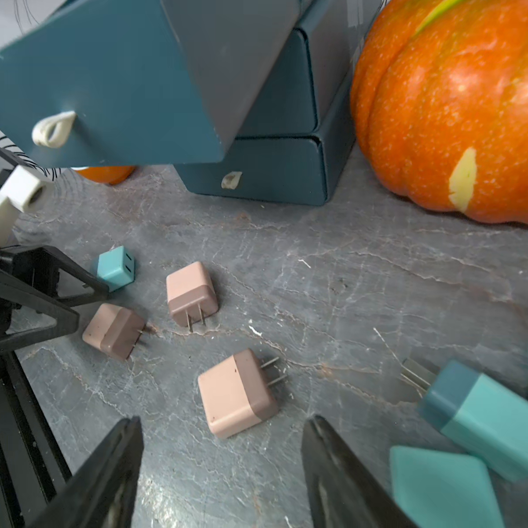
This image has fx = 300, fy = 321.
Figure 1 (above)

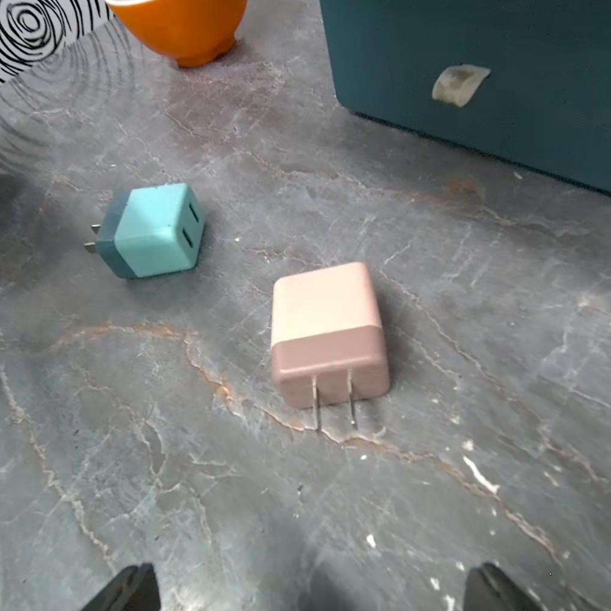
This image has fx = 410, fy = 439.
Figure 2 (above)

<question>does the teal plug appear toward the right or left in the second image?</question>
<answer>left</answer>
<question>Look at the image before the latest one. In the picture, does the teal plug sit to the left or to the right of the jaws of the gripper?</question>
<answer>right</answer>
